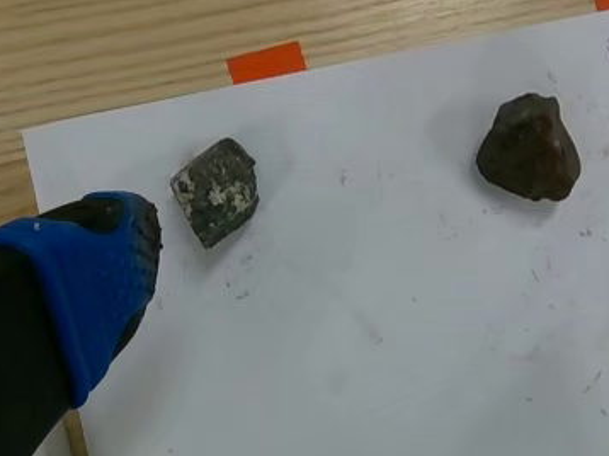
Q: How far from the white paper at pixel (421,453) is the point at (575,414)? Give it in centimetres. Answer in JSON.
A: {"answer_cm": 4.4}
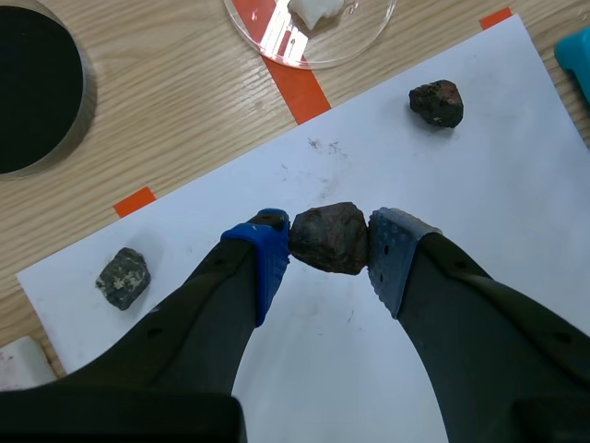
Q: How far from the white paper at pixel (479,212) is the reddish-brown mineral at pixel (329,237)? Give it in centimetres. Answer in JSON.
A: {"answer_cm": 10.7}
